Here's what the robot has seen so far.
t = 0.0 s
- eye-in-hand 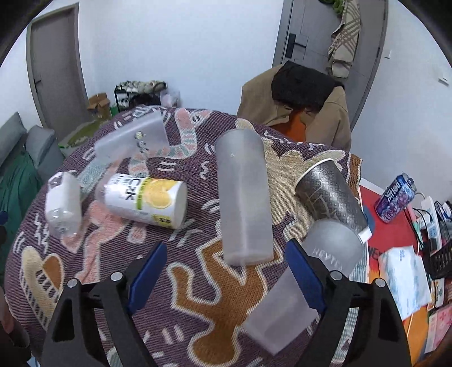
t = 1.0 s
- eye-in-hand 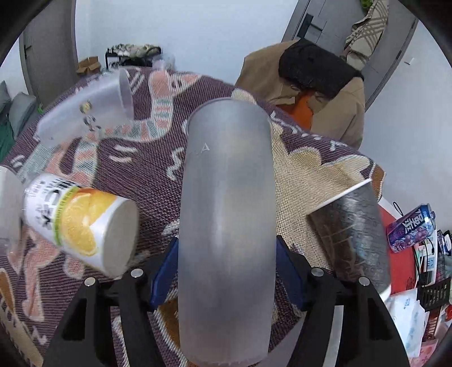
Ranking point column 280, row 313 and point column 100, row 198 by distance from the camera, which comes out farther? point column 280, row 313
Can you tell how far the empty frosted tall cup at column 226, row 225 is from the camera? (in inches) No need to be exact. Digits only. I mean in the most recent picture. 4
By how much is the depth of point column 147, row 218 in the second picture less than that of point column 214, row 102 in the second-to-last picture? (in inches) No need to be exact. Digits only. 55
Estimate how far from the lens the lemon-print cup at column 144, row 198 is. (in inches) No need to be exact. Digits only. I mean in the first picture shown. 8
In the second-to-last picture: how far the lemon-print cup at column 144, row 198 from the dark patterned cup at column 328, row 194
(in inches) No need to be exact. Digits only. 10
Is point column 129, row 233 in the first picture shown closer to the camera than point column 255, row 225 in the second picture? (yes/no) No.
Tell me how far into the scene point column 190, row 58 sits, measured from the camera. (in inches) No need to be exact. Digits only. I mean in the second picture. 47
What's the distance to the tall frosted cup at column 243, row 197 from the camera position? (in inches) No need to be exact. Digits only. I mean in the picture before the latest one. 8
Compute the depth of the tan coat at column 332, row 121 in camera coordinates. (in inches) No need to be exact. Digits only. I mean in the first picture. 21
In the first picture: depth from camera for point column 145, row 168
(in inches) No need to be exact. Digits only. 12
